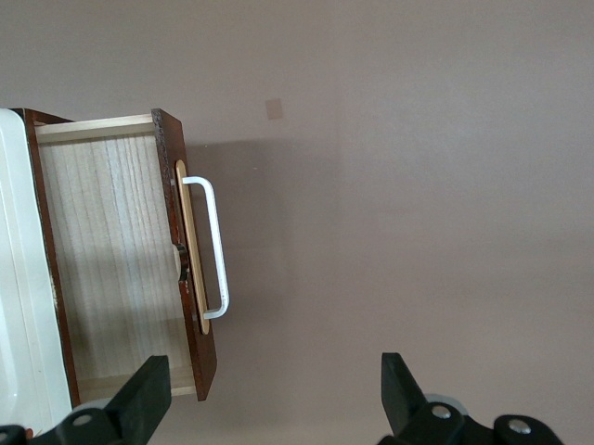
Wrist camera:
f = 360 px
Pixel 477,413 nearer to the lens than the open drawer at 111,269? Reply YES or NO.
NO.
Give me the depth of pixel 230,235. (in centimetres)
56.6 cm.
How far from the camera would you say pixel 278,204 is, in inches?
22.0 in.
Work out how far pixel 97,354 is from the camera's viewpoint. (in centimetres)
44.9 cm.
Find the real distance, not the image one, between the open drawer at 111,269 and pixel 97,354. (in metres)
0.114 m.
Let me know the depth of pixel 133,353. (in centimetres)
45.0 cm.
